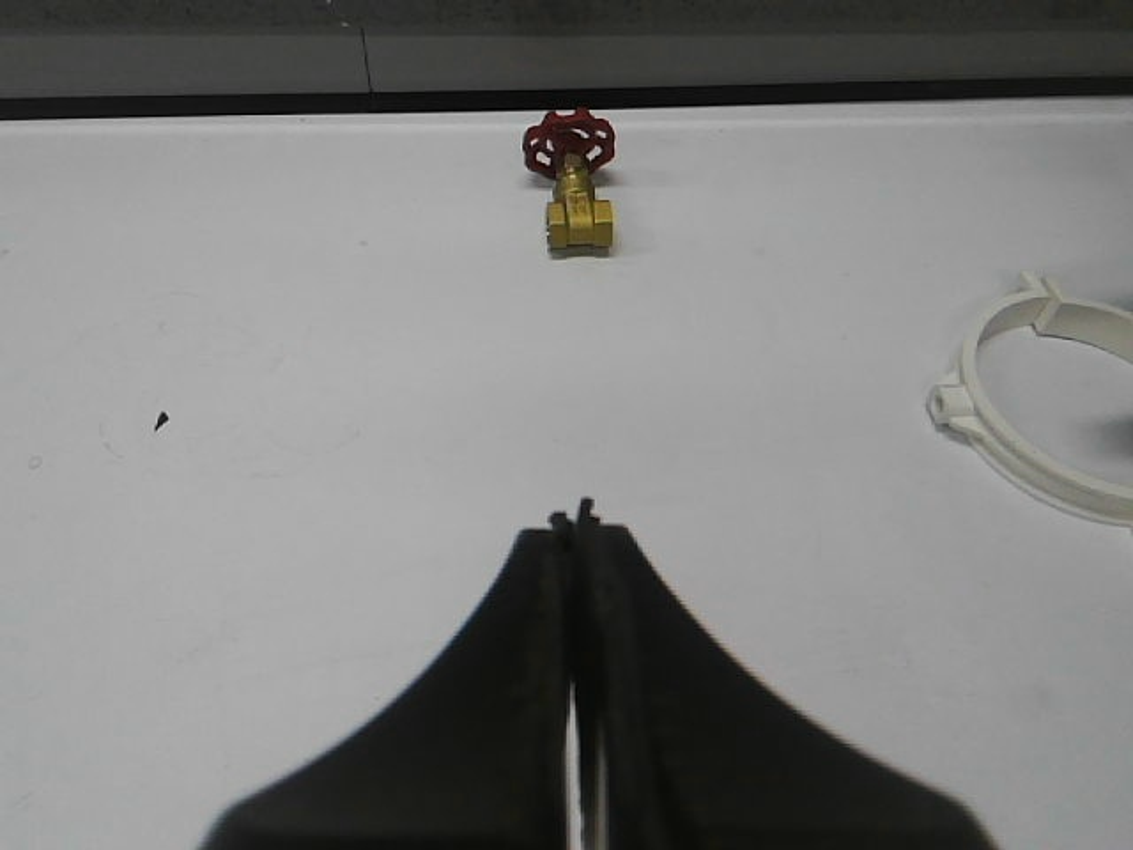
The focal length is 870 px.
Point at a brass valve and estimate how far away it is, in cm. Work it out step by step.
Position in the image: (569, 146)
Edges: (569, 114), (569, 247)
Apparent span = 247 - 114 = 133 px
Actual span ≈ 7.4 cm
Depth = focal length * actual span / apparent span = 870 * 7.4 / 133 = 48.4 cm
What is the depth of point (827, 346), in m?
0.43
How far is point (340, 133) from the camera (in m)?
0.53
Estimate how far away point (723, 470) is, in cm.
38.1
